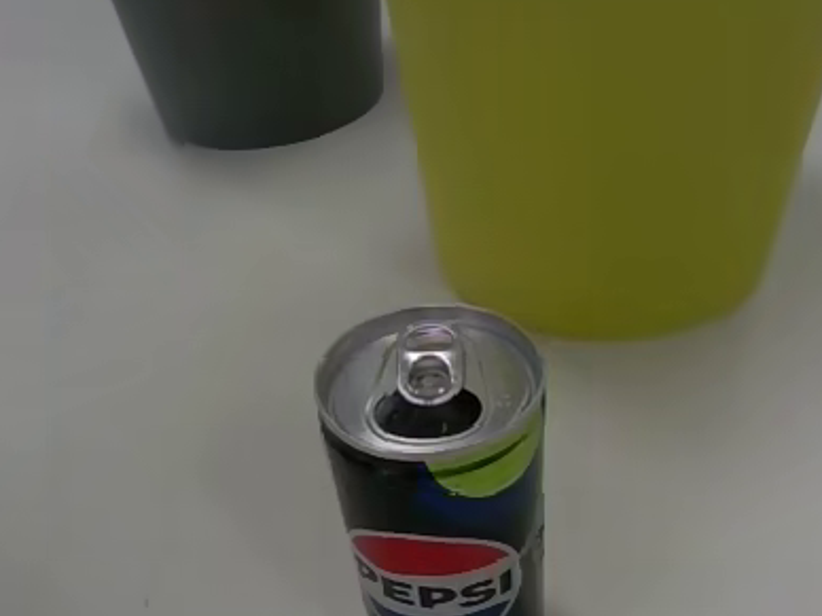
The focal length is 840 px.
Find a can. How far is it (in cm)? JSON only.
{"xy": [433, 500], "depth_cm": 17.8}
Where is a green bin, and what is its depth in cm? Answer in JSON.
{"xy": [604, 24], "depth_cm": 25.4}
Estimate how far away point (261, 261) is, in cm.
42.9
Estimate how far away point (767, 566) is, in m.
0.266
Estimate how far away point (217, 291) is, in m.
0.412
